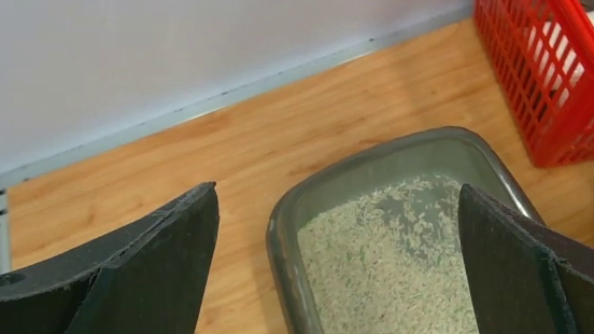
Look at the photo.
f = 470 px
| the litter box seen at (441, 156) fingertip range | 38.0 cm. |
